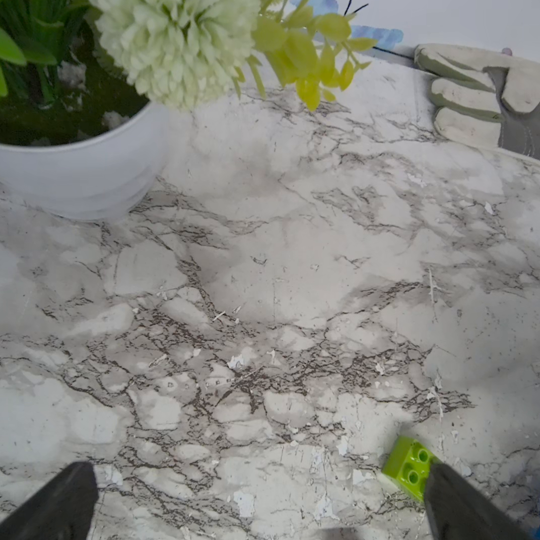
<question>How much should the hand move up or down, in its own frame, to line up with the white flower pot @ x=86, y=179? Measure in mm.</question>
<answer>56 mm up.</answer>
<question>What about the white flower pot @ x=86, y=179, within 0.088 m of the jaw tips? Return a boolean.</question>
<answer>False</answer>
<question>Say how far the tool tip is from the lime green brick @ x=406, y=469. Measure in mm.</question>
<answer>About 197 mm.</answer>
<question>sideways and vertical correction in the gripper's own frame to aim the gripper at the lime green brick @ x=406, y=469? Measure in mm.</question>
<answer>108 mm right, 132 mm down.</answer>
